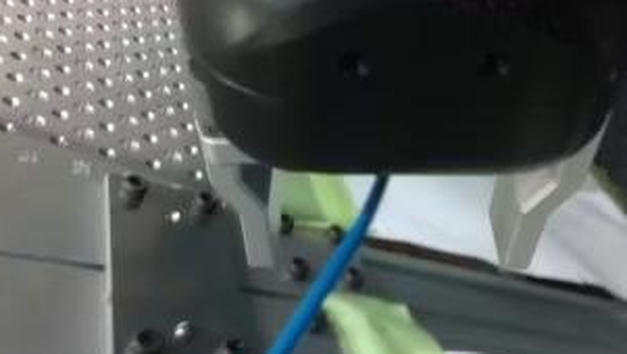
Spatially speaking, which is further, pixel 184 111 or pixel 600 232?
pixel 600 232

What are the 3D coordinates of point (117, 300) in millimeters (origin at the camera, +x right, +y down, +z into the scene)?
(-65, 41, 212)

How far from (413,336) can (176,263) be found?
0.11m

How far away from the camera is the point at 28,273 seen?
210 millimetres

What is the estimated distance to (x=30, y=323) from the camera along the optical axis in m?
0.20

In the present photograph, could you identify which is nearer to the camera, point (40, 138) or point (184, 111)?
point (40, 138)

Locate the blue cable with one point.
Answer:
(296,327)

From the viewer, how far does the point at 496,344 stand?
1.053ft

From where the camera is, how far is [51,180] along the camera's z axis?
0.825 feet

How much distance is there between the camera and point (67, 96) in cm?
30.1

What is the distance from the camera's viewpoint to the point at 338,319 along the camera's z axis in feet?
0.86

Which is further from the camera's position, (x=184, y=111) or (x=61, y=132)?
(x=184, y=111)

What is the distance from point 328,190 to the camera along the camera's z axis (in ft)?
1.14

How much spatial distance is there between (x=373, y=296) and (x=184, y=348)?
0.367ft

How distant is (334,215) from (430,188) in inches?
4.59

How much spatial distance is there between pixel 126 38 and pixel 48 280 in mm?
198

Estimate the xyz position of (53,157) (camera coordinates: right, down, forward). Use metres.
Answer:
(-0.105, -0.008, 0.262)

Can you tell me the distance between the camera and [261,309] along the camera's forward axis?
0.25m
